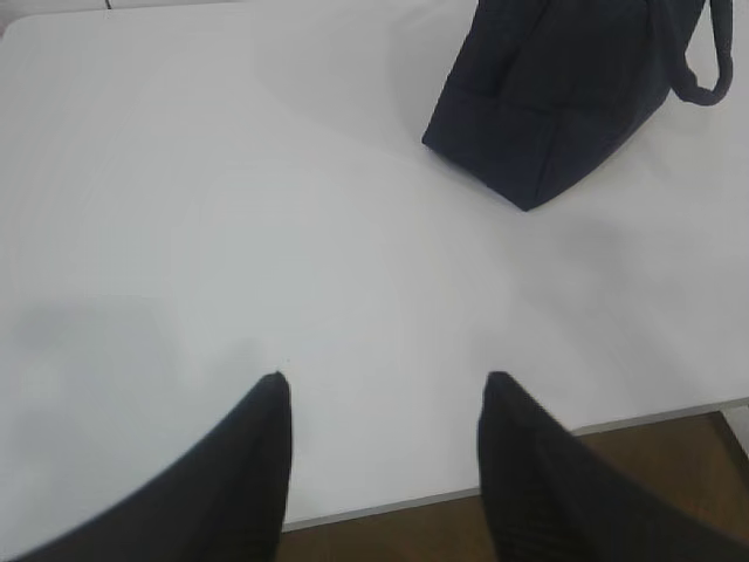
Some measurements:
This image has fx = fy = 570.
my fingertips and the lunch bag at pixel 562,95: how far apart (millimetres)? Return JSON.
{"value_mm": 386}
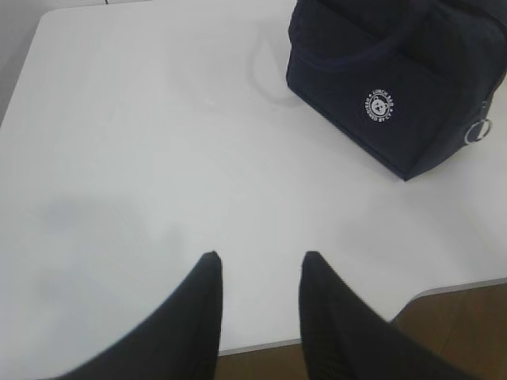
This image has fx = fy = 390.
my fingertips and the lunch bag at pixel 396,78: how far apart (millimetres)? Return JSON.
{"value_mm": 323}
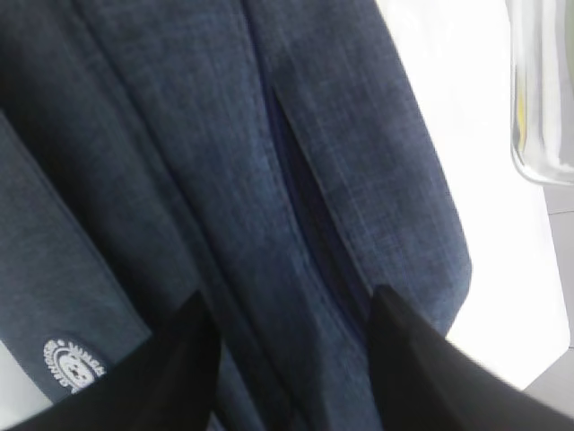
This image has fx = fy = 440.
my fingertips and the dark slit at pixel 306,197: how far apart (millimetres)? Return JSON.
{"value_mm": 33}
